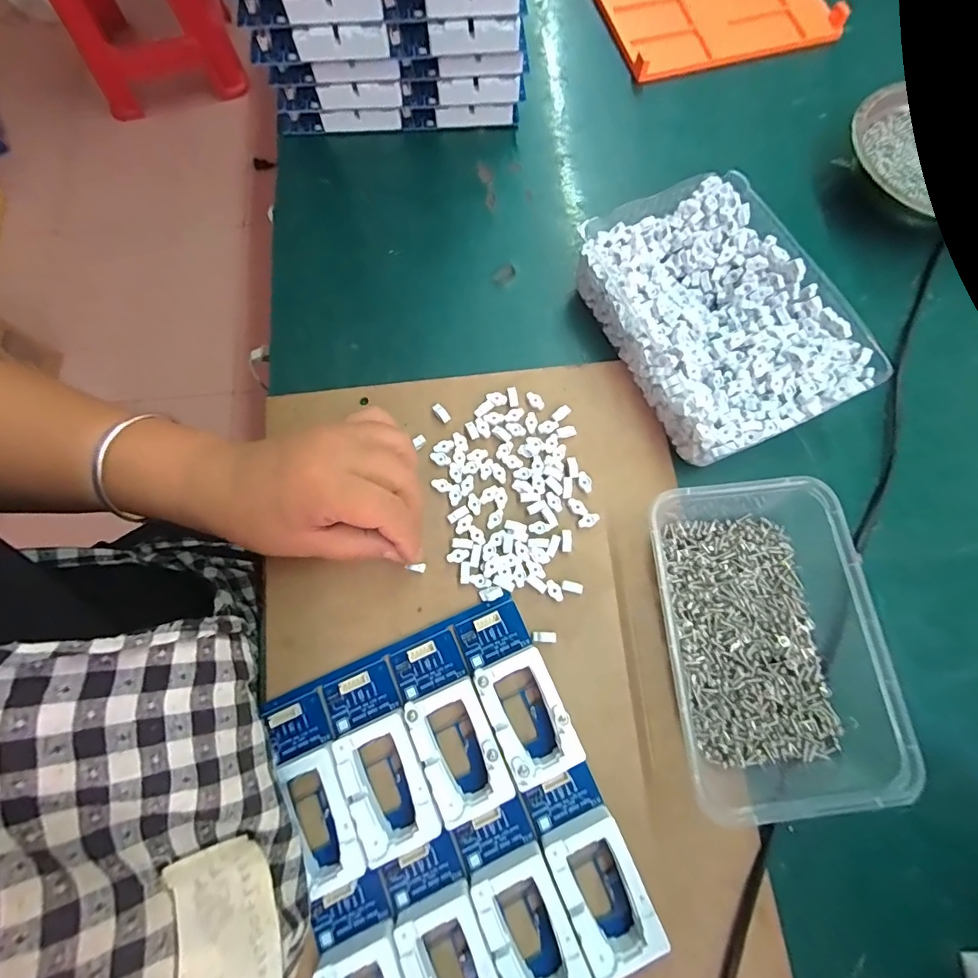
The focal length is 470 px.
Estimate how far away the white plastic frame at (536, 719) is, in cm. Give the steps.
Endpoints: (502, 659), (555, 779)
Actual size: about 7.2 cm
Size in the image = sqrt((555 - 502)^2 + (779 - 659)^2) = 131 px
Distance from the camera = focal length * actual size / size in the image = 470 * 7.2 / 131 = 25.8 cm
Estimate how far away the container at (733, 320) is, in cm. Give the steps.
Endpoints: (651, 196), (795, 427)
Actual size: about 18.1 cm
Size in the image = sqrt((795 - 651)^2 + (427 - 196)^2) = 272 px
Distance from the camera = focal length * actual size / size in the image = 470 * 18.1 / 272 = 31.3 cm
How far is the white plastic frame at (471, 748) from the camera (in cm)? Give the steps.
Endpoints: (434, 692), (483, 817)
Actual size: about 7.3 cm
Size in the image = sqrt((483 - 434)^2 + (817 - 692)^2) = 134 px
Distance from the camera = focal length * actual size / size in the image = 470 * 7.3 / 134 = 25.6 cm
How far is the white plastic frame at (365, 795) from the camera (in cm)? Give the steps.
Endpoints: (361, 727), (408, 854)
Actual size: about 7.2 cm
Size in the image = sqrt((408 - 361)^2 + (854 - 727)^2) = 135 px
Distance from the camera = focal length * actual size / size in the image = 470 * 7.2 / 135 = 25.1 cm
